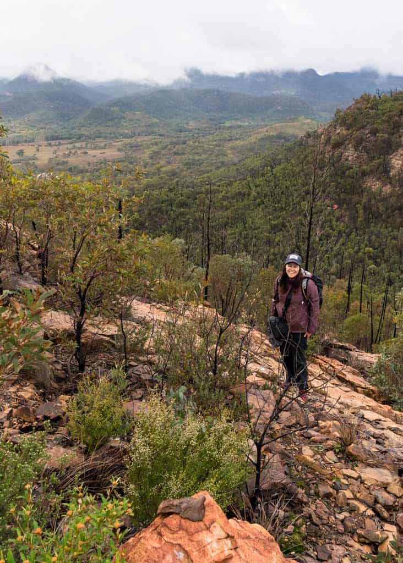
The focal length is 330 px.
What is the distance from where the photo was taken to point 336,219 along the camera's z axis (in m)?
64.0

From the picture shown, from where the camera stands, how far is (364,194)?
65625 mm

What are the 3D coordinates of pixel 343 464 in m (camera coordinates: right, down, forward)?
(1.37, 1.77, 3.14)

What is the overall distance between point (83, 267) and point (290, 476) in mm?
2954

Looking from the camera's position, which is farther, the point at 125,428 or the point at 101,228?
the point at 101,228

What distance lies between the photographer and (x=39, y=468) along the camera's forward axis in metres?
1.85

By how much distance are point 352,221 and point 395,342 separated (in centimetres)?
6088

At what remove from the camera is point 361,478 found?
9.68ft

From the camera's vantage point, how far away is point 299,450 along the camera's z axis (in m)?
3.26

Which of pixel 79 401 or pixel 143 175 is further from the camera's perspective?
pixel 143 175

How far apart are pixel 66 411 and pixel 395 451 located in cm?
336

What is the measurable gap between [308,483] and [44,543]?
2338 mm

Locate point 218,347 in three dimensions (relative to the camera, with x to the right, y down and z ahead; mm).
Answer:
(225, 880, 4352)

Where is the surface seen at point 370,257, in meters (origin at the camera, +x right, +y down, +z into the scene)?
(29.16, -4.22, 56.06)

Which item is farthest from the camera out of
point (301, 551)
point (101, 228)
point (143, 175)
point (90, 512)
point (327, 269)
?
point (327, 269)

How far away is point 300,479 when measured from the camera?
2.81 m

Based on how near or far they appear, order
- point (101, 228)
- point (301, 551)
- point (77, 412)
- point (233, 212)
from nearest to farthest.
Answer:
point (301, 551), point (77, 412), point (101, 228), point (233, 212)

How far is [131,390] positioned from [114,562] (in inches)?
96.4

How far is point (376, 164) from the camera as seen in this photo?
67.4 m

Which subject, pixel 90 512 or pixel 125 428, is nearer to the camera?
pixel 90 512

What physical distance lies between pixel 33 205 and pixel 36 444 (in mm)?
3627

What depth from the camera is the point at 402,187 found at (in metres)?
64.6

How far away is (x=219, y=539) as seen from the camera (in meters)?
1.53
